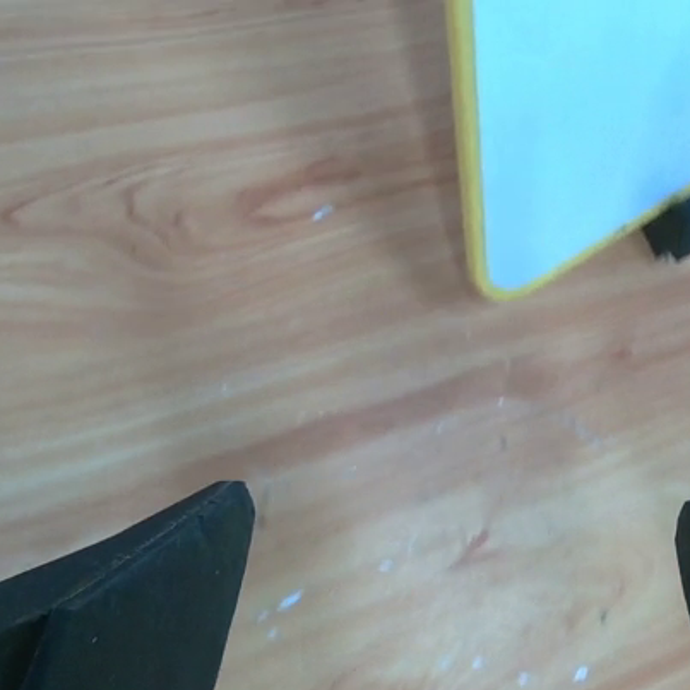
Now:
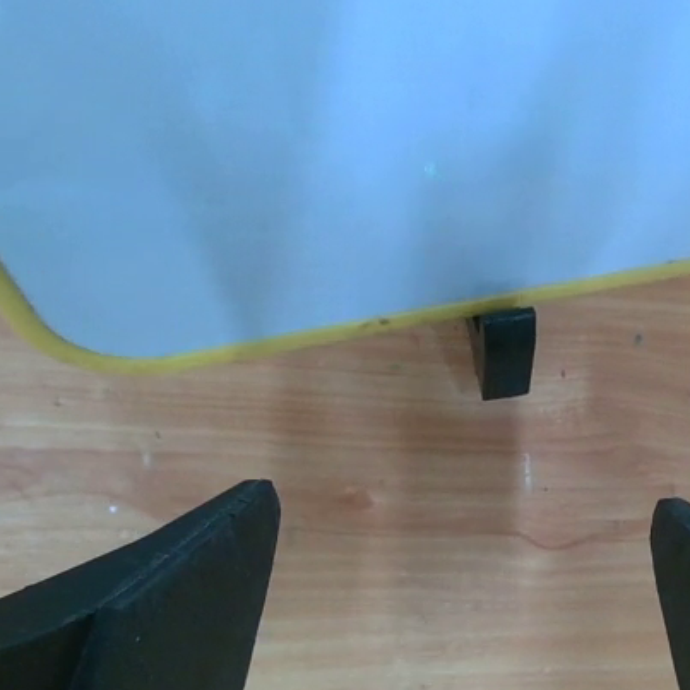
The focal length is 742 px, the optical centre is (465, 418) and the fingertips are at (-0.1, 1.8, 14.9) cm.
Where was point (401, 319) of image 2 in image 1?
[631, 224]
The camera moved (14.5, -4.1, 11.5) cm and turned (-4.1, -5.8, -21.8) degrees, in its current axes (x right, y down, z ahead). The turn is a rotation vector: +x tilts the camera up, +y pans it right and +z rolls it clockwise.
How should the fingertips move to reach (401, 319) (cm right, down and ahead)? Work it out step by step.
Same point in image 1: (631, 224)
Lens distortion: small
With the camera's turn undone = (631, 224) rotated by (4.1, 5.8, 21.8) degrees = (789, 255)
Disparity in x = 789 - 401 = 388 px
Pixels from centre = 789 - 465 = 324 px
Depth = (focal length · move right - pixels from centre · move ahead) / disparity = (742 · 14.5 - 324 · 11.5) / 388 = (10759 - 3726) / 388 = 7033 / 388 = 18.1 cm
Right of the camera = (x - centre x) · depth / focal length = (401 - 465) · 18.1 / 742 = -1.6 cm
Down from the camera = (y - centre y) · depth / focal length = (319 - 418) · 18.1 / 742 = -2.4 cm
Offset = (right, down, depth) - fingertips = (-1.6, -2.4, 18.1) - (-0.1, 1.8, 14.9) = (-1.5, -4.2, 3.2) cm
If I closed now, would that point be between the fingertips? no
